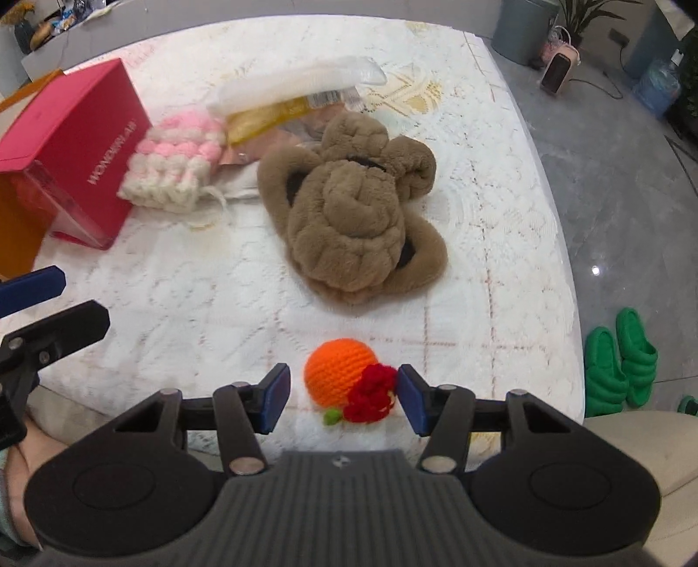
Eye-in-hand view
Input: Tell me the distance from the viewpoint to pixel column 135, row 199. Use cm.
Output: around 22.0 cm
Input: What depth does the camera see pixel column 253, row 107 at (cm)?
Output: around 21.2 cm
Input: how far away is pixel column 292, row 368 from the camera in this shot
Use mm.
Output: around 200 mm
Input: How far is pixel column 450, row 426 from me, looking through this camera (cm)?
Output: around 7.0 cm
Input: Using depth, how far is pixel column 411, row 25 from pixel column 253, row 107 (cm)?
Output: around 36.8 cm
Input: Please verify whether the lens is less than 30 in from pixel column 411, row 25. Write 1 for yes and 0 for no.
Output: 1
